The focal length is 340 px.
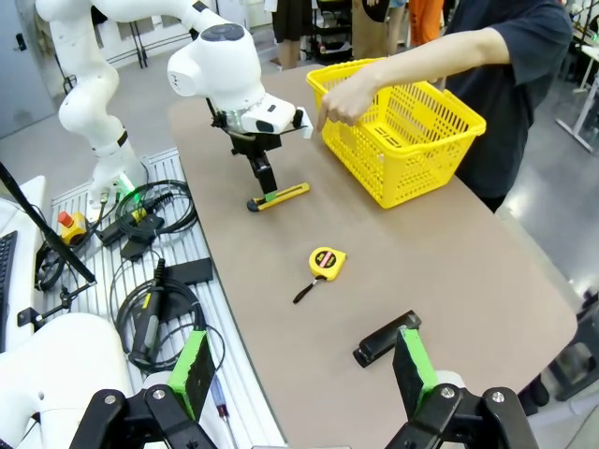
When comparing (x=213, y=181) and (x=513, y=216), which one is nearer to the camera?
(x=213, y=181)

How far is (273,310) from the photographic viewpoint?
0.577m

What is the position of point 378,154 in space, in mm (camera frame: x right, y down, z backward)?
(143, -140, -594)

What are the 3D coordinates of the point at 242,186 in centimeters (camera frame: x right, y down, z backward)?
(-13.2, -10.4, -76.9)

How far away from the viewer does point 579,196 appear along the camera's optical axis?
191.3 centimetres

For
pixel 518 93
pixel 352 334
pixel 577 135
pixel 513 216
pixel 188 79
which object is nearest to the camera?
pixel 188 79

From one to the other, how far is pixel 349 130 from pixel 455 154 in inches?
8.81

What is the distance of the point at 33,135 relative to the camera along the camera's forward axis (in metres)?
2.837

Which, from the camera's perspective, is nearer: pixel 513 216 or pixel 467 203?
pixel 467 203

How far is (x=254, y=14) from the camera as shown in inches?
144.48

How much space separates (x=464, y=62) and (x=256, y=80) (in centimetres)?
37.7

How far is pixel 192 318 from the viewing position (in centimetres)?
72.1

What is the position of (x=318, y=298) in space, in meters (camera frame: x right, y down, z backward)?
(0.033, 0.118, -0.586)

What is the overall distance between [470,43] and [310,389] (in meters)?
0.658

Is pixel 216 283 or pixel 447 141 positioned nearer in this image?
pixel 447 141

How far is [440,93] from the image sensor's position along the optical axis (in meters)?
0.666

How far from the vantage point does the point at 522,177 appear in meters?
2.031

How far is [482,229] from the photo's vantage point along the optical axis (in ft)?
2.169

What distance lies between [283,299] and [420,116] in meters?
0.534

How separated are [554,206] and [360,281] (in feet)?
6.862

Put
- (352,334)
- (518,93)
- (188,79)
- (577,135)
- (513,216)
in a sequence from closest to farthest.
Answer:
(188,79) < (352,334) < (518,93) < (513,216) < (577,135)

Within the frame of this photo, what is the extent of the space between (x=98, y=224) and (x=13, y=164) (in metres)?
2.932

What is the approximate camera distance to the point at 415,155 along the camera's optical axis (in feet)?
1.869
